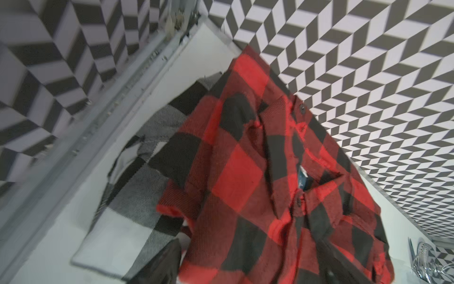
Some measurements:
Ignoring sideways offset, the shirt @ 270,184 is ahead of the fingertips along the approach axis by 5.3 centimetres.
